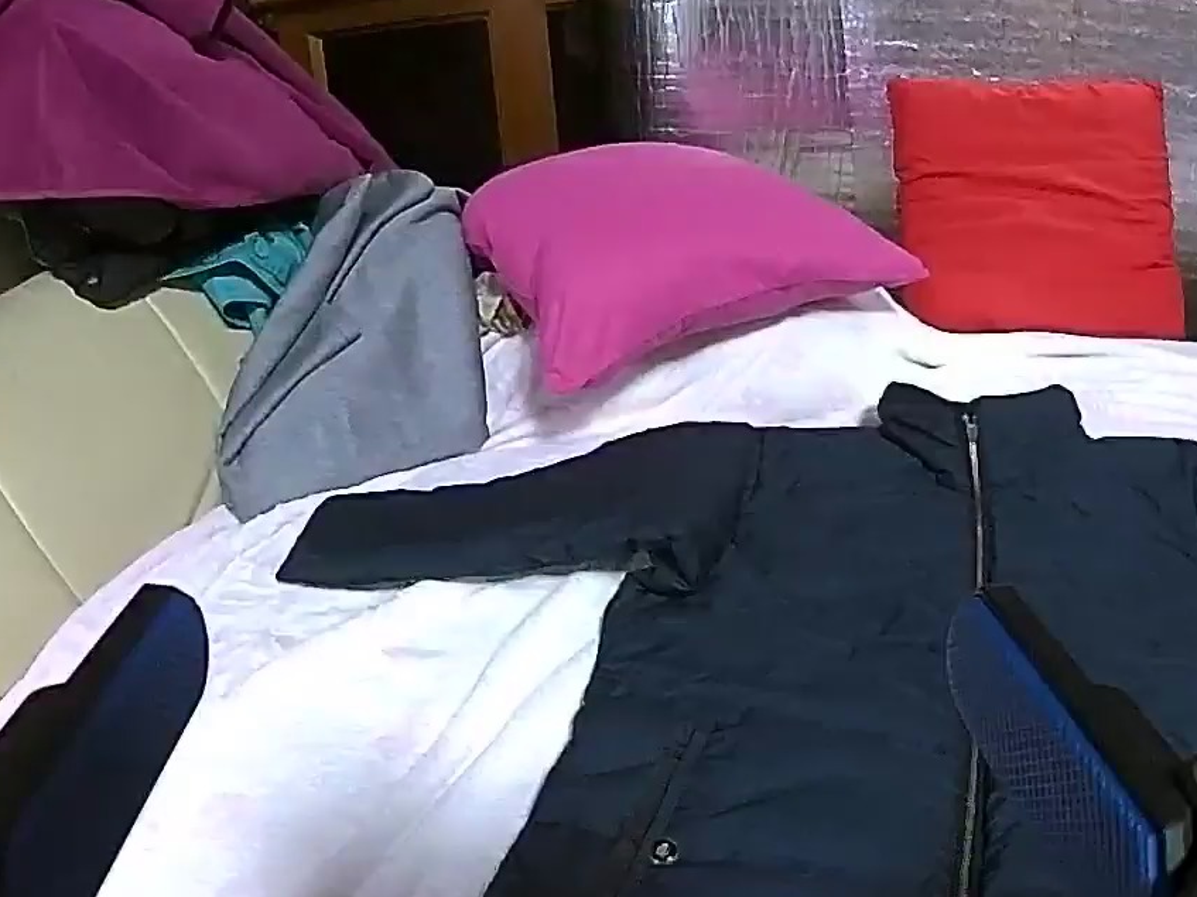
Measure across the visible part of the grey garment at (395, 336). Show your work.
True size ≈ 23.3 cm
Edges: (249, 351), (477, 328)
Apparent size = sqrt((477 - 249)^2 + (351 - 328)^2) = 229 px
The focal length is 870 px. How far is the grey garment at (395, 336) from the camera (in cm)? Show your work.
Depth = focal length * true size / apparent size = 870 * 23.3 / 229 = 88.5 cm
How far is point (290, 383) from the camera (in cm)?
80.6
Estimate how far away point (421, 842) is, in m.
0.41
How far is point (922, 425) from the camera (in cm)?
68.1
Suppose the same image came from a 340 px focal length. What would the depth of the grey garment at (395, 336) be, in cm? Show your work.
Depth = focal length * true size / apparent size = 340 * 23.3 / 229 = 34.6 cm
